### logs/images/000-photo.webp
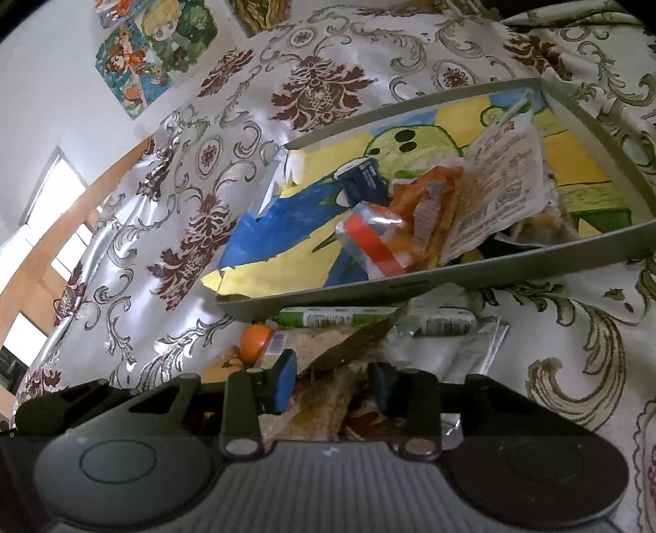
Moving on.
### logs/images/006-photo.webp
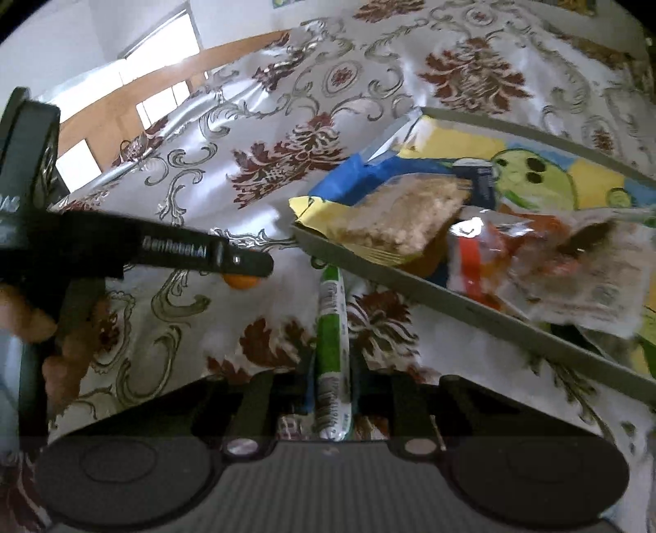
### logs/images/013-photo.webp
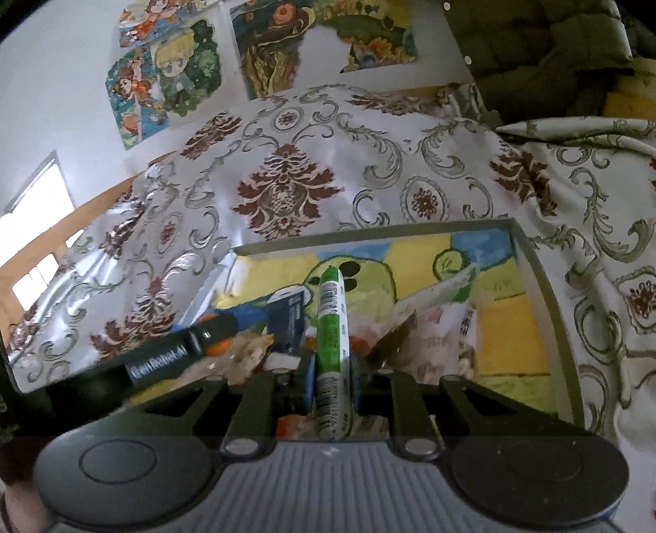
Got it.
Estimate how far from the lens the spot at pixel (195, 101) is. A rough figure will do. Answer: The camera is 796 millimeters from the spot at pixel (195, 101).
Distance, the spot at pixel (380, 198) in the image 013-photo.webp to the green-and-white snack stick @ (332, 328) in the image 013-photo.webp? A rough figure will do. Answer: approx 306 millimeters
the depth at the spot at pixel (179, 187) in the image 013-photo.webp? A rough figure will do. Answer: I'd estimate 500 millimeters.
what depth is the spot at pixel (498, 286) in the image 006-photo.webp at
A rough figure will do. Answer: Approximately 169 millimeters.
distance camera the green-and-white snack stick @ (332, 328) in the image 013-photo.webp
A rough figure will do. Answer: 130 millimeters, roughly.
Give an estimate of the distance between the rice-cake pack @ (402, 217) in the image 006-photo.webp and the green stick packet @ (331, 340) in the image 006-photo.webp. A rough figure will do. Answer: roughly 118 millimeters
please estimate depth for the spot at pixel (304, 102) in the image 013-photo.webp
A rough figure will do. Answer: 521 millimeters, roughly.
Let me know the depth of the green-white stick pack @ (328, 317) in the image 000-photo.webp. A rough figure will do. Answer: 200 millimeters.
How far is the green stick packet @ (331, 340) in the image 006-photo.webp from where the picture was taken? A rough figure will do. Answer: Maybe 122 millimeters.
